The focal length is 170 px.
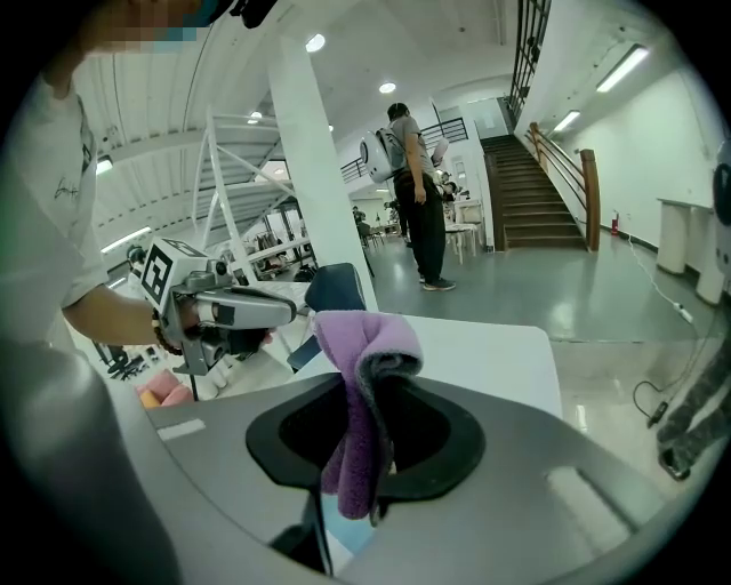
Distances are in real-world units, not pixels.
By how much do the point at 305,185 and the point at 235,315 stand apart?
42.12 inches

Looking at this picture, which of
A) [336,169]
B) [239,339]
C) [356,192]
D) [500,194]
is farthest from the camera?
[356,192]

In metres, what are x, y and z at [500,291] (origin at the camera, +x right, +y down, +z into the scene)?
(1.162, 0.042, 1.283)

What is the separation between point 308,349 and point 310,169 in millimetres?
1089

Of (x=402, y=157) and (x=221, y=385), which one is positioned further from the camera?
(x=221, y=385)

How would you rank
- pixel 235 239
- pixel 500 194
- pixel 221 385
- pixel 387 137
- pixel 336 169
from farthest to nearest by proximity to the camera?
pixel 500 194 > pixel 221 385 > pixel 387 137 > pixel 336 169 > pixel 235 239

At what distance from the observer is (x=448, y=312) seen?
1.293m

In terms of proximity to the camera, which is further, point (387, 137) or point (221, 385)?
point (221, 385)

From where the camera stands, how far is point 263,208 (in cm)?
147.1

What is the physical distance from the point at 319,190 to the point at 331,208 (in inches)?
5.46

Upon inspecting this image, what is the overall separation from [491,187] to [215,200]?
2882 millimetres

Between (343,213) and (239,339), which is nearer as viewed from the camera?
(239,339)

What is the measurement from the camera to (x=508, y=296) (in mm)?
1185

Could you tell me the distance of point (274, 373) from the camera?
1473 mm

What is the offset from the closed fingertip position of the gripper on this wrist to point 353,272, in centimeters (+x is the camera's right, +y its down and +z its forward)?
(-7.4, -13.8, 88.3)

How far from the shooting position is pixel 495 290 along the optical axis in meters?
1.329

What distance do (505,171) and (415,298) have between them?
3.605m

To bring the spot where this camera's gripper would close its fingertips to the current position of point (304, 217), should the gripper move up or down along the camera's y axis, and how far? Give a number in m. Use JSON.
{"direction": "up", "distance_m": 0.512}

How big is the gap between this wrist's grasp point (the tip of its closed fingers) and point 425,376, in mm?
330

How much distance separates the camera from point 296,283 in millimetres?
1749

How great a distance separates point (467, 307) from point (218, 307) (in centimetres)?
147.2

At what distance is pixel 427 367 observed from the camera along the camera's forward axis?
1.257ft

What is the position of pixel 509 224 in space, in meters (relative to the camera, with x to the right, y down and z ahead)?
(2.221, -0.977, 2.149)

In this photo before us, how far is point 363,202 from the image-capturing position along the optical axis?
676.3 centimetres

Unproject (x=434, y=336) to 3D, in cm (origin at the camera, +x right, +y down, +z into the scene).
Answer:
(19.6, 14.5, 47.4)

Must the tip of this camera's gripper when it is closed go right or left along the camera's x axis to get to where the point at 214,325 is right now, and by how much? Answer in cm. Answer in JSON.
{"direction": "left", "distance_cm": 16.2}

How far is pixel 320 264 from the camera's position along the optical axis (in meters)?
1.154
